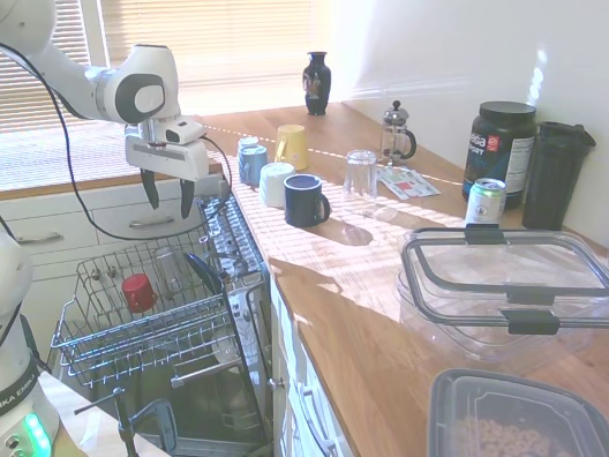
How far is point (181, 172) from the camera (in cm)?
89.5
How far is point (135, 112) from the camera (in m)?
0.770
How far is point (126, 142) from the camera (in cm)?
95.6
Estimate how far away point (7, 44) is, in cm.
59.0
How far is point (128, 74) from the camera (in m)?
0.764
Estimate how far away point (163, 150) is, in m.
0.906
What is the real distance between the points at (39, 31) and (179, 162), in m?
0.365
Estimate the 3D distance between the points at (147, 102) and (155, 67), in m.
0.073
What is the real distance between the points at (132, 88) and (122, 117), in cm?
5.2
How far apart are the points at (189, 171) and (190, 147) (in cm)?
5.1
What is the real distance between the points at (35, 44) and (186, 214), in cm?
45.9
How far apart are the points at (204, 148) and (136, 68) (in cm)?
19.8
